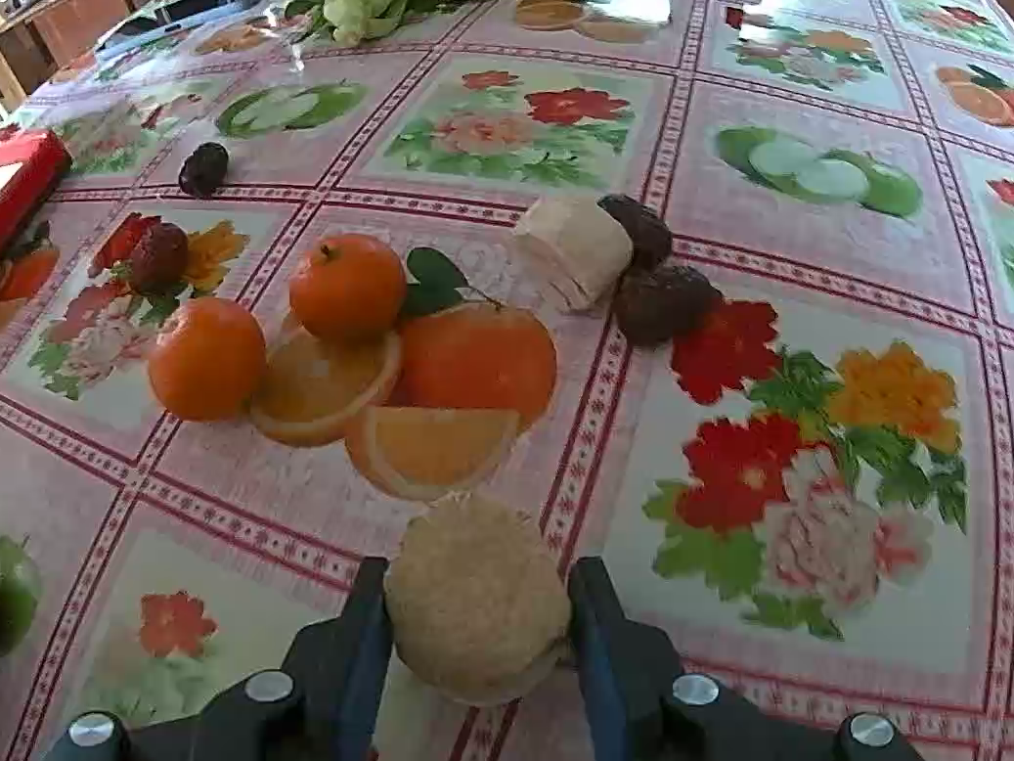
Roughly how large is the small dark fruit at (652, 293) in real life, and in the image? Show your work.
Physical size ≈ 2.2 cm
Endpoints: (630, 270), (688, 331)
Size in pixels = √((688 − 630)² + (331 − 270)²) = 84 px
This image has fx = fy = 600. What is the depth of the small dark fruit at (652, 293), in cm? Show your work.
Depth = focal length × physical size ÷ size in pixels = 600 × 2.2 ÷ 84 = 15.7 cm
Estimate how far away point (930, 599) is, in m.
0.111
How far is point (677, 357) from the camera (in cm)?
15.6
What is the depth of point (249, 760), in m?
0.063
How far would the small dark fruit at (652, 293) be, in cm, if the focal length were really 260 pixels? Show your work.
Depth = focal length × physical size ÷ size in pixels = 260 × 2.2 ÷ 84 = 6.8 cm
